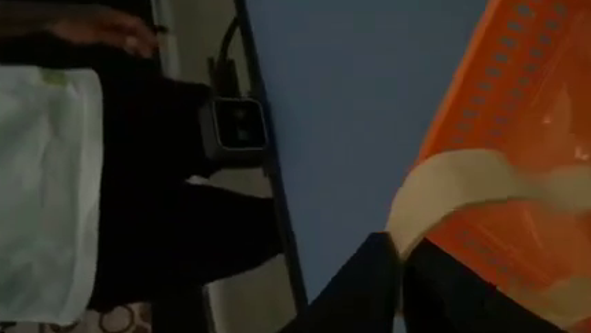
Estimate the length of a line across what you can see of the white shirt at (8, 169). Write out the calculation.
True size: about 33.4 cm
Edge pixels: (8, 68), (8, 321)
Size in the image = 321 - 68 = 253 px
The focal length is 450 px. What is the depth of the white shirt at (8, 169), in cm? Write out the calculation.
Depth = focal length * true size / size in the image = 450 * 33.4 / 253 = 59.4 cm
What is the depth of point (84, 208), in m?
0.60
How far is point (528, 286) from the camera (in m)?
0.22
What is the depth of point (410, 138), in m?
0.28
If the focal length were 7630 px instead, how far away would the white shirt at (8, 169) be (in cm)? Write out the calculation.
Depth = focal length * true size / size in the image = 7630 * 33.4 / 253 = 1007.3 cm
